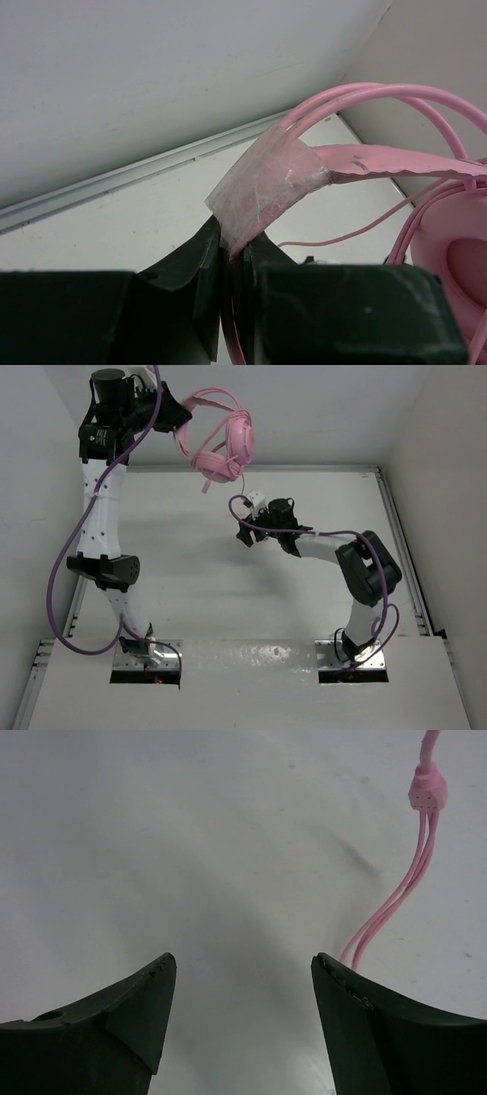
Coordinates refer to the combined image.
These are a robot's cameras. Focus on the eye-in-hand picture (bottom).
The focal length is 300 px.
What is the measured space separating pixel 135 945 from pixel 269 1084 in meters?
0.154

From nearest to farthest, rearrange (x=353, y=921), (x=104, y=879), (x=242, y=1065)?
(x=242, y=1065) < (x=353, y=921) < (x=104, y=879)

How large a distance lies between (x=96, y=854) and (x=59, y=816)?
6.5cm

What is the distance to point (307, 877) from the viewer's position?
258mm

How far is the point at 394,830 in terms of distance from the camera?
26.3 cm

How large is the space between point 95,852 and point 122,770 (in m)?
0.094

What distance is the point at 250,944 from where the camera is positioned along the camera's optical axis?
0.246 metres

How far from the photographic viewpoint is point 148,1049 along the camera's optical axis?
0.107 metres

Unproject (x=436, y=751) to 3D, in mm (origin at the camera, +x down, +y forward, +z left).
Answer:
(-155, 281, -180)

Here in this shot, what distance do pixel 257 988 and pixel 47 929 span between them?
7.70 inches

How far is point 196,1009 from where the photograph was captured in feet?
0.775

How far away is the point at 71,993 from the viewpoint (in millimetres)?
249

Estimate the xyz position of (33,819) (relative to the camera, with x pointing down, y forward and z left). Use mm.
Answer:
(-96, 301, 217)

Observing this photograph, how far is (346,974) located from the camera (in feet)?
0.367

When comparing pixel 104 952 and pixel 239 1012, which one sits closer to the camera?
pixel 239 1012

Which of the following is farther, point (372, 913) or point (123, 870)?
point (123, 870)

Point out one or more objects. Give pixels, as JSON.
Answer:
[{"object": "thin pink cord", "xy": [399, 889]}]

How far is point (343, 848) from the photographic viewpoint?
262 mm
